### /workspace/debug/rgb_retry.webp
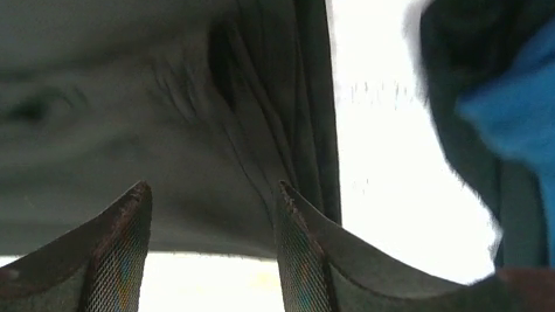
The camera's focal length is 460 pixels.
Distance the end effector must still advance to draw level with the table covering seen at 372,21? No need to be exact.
5 centimeters
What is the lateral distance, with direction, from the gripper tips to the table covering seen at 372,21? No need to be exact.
right by 5 centimeters
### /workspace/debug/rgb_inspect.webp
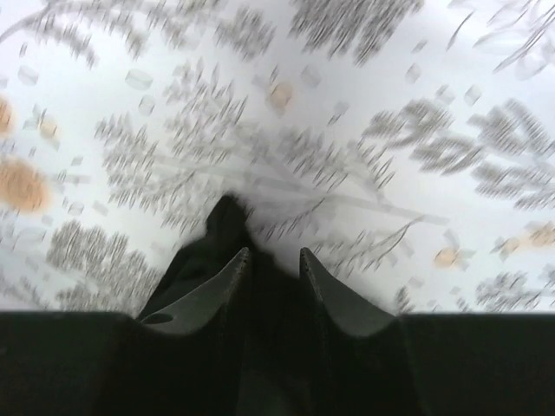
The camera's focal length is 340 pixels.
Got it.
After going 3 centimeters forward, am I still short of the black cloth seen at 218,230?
no
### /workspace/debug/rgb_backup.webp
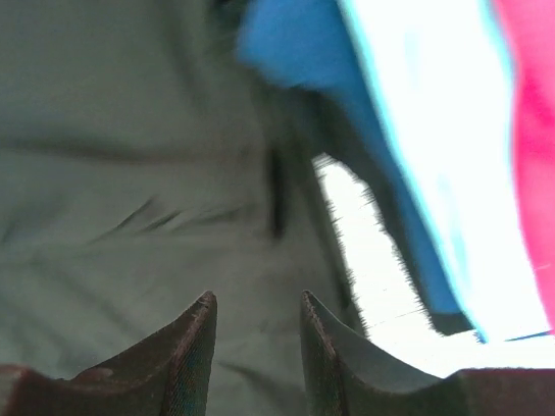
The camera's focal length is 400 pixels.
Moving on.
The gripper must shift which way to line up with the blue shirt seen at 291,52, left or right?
right
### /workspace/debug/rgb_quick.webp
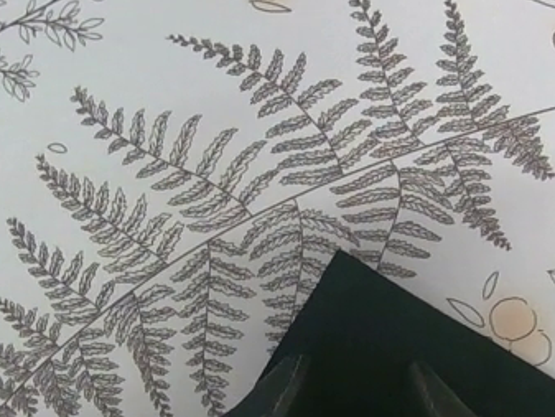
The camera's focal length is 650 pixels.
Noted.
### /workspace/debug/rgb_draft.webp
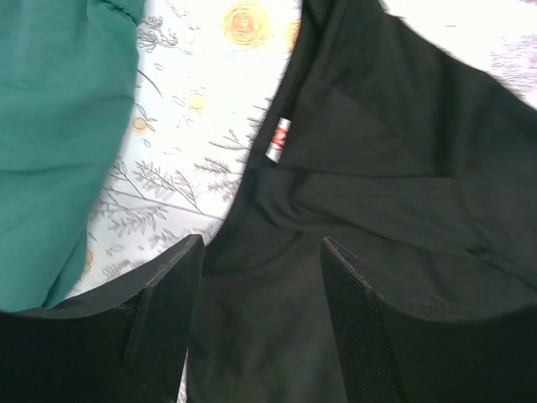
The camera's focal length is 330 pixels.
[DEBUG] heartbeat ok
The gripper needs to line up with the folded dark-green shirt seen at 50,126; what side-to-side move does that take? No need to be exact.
left by 11 centimeters
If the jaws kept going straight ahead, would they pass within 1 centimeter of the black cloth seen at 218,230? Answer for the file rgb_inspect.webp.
no
